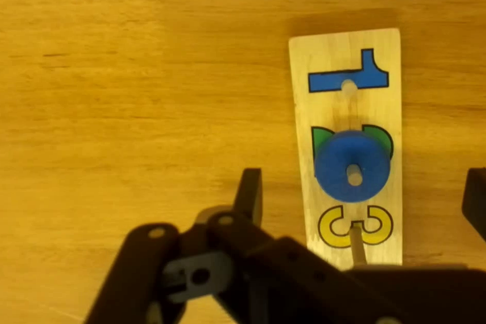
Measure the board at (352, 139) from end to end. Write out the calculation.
Real span: about 10.2 cm
Endpoints: (343, 32), (359, 222)
Span in pixels = sqrt((359 - 343)^2 + (222 - 32)^2) = 191 px
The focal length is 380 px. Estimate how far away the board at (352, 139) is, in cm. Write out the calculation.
Distance = focal length * real span / span in pixels = 380 * 10.2 / 191 = 20.3 cm
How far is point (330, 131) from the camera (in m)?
0.198
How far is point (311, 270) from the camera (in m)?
0.085
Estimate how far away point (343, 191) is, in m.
0.196
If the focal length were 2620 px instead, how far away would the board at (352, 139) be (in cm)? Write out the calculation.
Distance = focal length * real span / span in pixels = 2620 * 10.2 / 191 = 139.9 cm
